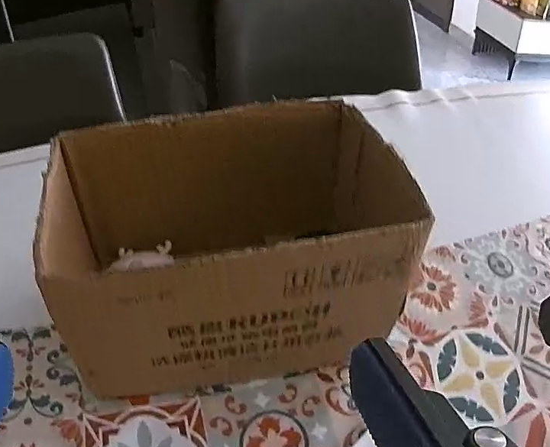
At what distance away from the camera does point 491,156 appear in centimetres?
58.6

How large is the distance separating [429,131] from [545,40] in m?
2.300

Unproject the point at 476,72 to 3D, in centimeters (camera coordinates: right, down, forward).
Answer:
(119.7, -84.2, 245.1)

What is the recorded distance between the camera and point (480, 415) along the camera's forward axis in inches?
13.21

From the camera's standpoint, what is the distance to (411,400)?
0.092 m

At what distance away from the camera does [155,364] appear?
0.986 feet

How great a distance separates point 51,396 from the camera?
328 millimetres

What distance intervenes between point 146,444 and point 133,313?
124 mm

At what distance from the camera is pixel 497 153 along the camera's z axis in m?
0.592

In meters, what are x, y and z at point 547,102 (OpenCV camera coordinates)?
(0.490, -0.203, 0.709)

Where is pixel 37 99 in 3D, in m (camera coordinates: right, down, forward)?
(-0.326, -0.175, 0.578)

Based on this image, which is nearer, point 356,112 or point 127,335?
point 127,335

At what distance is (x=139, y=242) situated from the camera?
1.344 ft

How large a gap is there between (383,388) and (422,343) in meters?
0.309

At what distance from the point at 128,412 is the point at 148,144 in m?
0.206

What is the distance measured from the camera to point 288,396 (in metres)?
0.347

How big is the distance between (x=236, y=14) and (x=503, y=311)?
2.018 ft

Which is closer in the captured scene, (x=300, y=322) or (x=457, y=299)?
(x=300, y=322)

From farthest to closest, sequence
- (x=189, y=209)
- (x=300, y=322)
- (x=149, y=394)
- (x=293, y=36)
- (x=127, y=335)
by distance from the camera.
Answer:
(x=293, y=36)
(x=189, y=209)
(x=149, y=394)
(x=300, y=322)
(x=127, y=335)

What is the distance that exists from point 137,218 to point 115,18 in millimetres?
2809

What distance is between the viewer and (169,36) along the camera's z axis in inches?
60.99

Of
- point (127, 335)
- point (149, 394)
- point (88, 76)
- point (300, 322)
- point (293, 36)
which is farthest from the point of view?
point (293, 36)

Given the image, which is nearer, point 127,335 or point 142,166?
point 127,335
